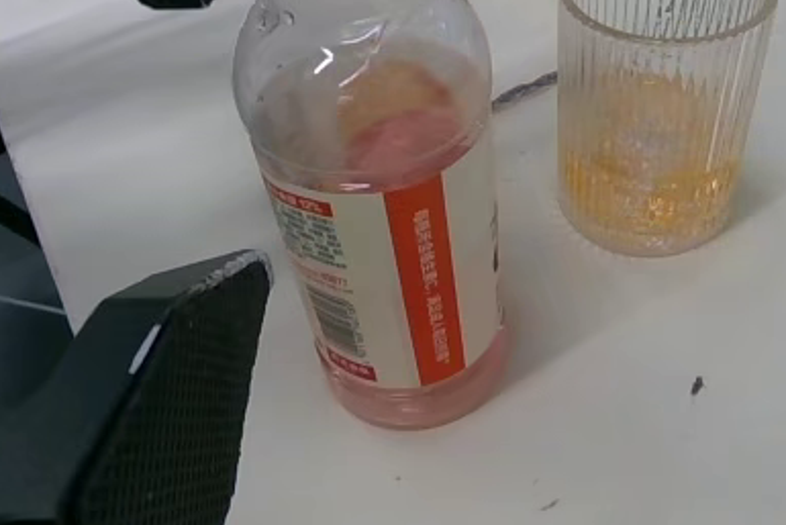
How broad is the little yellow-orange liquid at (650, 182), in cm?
6.2
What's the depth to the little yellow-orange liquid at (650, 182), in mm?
273
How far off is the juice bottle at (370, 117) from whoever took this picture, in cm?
17.1
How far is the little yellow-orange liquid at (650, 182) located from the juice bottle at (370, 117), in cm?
13.1
